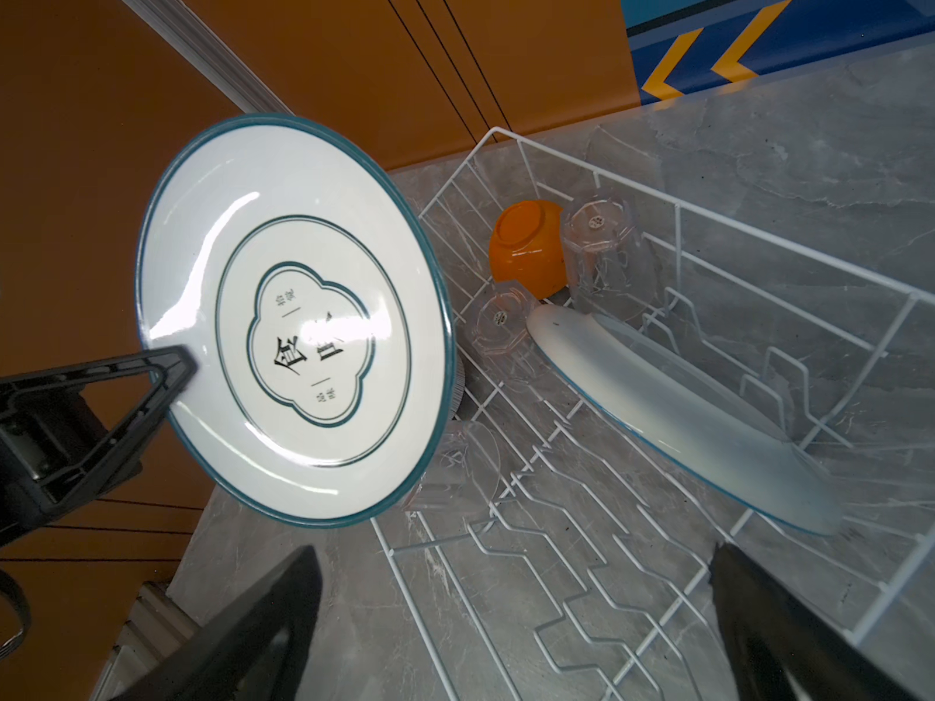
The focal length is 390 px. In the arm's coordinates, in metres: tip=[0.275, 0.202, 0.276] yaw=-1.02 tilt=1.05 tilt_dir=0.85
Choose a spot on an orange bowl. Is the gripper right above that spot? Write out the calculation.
Orange bowl: pixel (525, 249)
Going straight down, the gripper lands at: (672, 569)
Offset right in the image ~ -0.079 m
Offset up in the image ~ 0.268 m
Image right, in the arm's axes = (cos(yaw), sin(yaw)) = (cos(-1.02), sin(-1.02)) = (0.523, -0.852)
Image up, in the arm's axes = (-sin(yaw), cos(yaw)) = (0.852, 0.523)
Move = offset right * image right + offset up * image up = -0.079 * (0.523, -0.852) + 0.268 * (0.852, 0.523) = (0.187, 0.207) m
Goal = tip + move = (0.275, 0.202) + (0.187, 0.207) = (0.462, 0.409) m
Length of the move = sqrt(0.187**2 + 0.207**2) = 0.279 m
Lined up (within 0.02 m)? 0.279 >= 0.02, so no
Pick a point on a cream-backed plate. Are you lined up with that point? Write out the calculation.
Cream-backed plate: pixel (291, 276)
Going straight down, the gripper lands at: (672, 569)
Offset right in the image ~ -0.104 m
Offset up in the image ~ 0.111 m
Image right, in the arm's axes = (cos(yaw), sin(yaw)) = (cos(-1.02), sin(-1.02)) = (0.523, -0.852)
Image up, in the arm's axes = (-sin(yaw), cos(yaw)) = (0.852, 0.523)
Move = offset right * image right + offset up * image up = -0.104 * (0.523, -0.852) + 0.111 * (0.852, 0.523) = (0.040, 0.147) m
Goal = tip + move = (0.275, 0.202) + (0.040, 0.147) = (0.315, 0.349) m
Length of the move = sqrt(0.040**2 + 0.147**2) = 0.152 m
Lined up (within 0.02 m)? 0.152 >= 0.02, so no
